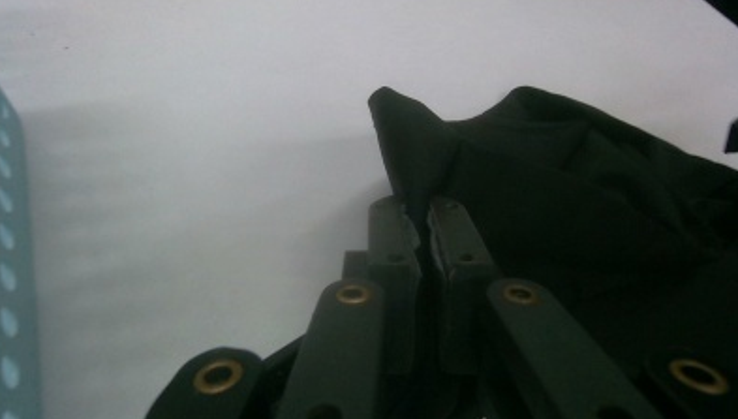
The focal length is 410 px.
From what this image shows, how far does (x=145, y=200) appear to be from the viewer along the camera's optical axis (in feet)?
0.581

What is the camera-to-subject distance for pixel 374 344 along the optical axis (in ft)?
0.198

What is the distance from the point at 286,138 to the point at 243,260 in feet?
0.233

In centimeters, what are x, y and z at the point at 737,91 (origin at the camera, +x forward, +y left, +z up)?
(35.3, -32.6, 10.5)

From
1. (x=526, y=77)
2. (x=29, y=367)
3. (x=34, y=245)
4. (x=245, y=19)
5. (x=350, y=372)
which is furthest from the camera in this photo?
(x=526, y=77)

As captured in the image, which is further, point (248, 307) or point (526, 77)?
point (526, 77)

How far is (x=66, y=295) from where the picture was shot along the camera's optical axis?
5.92 inches

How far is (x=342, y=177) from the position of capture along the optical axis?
8.18 inches

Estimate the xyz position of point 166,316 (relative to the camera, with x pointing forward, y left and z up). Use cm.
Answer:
(15.5, 7.7, -4.0)

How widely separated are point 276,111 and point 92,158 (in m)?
0.088

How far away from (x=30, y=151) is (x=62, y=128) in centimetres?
1.6

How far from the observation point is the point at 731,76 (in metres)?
0.366

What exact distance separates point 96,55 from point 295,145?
0.378 ft

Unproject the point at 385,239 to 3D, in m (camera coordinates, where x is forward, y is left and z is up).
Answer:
(0.092, -0.004, -0.007)

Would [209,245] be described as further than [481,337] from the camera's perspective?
Yes

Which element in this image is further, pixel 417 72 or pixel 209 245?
pixel 417 72

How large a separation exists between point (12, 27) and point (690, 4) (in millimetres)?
588

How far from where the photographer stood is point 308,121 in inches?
8.74

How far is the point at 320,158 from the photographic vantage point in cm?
21.1

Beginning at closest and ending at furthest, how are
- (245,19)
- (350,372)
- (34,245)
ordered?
1. (350,372)
2. (34,245)
3. (245,19)

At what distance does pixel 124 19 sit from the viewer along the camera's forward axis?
23.1 cm

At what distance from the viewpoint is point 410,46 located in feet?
0.916

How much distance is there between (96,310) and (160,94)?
0.369 feet
